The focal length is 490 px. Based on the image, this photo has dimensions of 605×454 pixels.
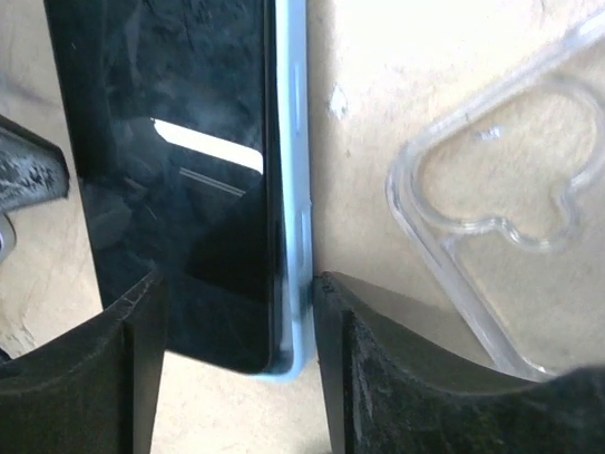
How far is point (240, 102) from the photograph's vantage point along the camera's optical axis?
0.127m

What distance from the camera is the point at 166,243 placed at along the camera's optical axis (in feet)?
0.512

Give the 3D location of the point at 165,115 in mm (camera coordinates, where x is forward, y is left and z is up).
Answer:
(137, 40, 32)

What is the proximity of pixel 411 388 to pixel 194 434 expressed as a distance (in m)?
0.187

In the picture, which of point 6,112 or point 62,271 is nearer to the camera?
point 6,112

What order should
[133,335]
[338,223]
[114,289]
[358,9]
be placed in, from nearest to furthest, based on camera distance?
[133,335] → [358,9] → [338,223] → [114,289]

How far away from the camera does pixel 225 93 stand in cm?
12.7

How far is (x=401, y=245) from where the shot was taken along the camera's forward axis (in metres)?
0.137

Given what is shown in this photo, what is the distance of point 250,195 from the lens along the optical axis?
13.7 centimetres

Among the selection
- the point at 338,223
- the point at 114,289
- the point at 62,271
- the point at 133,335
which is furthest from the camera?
the point at 62,271

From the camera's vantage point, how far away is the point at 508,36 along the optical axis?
107 mm

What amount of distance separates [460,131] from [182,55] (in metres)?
0.074

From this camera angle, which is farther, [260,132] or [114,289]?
[114,289]

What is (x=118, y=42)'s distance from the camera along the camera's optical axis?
134 mm

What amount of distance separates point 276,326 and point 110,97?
0.088 m

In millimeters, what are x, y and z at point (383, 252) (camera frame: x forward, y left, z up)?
(140, -22, -7)

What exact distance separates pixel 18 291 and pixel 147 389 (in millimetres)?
182

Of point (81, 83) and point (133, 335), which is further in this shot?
point (81, 83)

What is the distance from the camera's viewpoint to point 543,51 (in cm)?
10.6

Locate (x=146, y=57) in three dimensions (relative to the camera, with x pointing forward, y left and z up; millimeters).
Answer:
(133, 44, 48)

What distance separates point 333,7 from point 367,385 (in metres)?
0.088

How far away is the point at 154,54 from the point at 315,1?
0.152ft

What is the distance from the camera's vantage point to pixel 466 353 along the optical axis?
0.141 m
